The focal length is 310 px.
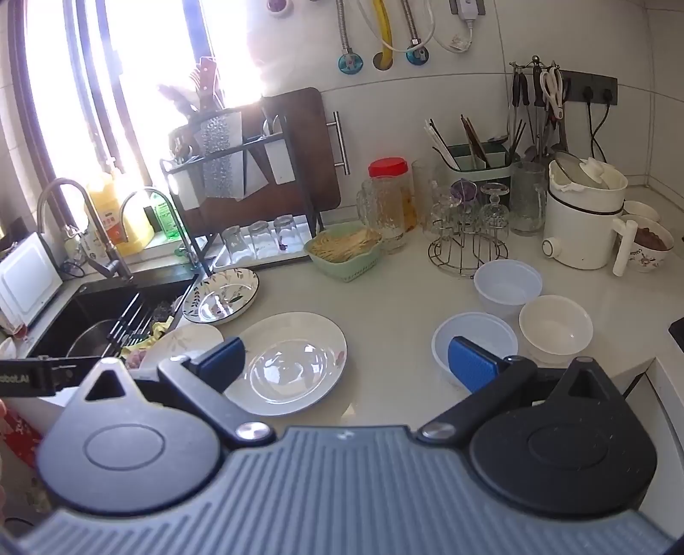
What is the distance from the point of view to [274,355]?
0.495 metres

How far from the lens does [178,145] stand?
0.580 m

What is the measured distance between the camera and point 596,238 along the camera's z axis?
454 mm

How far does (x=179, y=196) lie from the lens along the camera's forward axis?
24.67 inches

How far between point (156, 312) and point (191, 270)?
0.525 feet

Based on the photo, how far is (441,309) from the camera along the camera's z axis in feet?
1.701

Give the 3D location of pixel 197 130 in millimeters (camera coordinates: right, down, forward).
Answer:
(-308, -271, 565)

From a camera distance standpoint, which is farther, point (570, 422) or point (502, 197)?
point (502, 197)

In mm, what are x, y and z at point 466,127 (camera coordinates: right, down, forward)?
(270, -303, 631)

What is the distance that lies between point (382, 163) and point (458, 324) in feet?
1.405

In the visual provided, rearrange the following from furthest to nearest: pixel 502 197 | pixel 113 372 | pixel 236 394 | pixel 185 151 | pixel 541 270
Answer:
1. pixel 502 197
2. pixel 185 151
3. pixel 541 270
4. pixel 236 394
5. pixel 113 372

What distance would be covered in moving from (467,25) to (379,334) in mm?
720

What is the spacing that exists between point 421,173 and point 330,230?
0.245m

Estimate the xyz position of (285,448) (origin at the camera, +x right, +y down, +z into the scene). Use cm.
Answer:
(-1.1, 3.4, 4.9)

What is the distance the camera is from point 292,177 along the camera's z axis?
0.628 meters

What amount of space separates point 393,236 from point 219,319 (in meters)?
0.399

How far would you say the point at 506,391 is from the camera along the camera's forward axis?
0.223 ft

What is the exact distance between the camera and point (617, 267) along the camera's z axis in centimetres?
43.7

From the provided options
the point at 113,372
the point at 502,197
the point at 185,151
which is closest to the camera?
the point at 113,372

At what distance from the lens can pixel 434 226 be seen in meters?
0.615

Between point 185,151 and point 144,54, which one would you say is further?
point 144,54

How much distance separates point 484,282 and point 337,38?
60.7cm

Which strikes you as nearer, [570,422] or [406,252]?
[570,422]
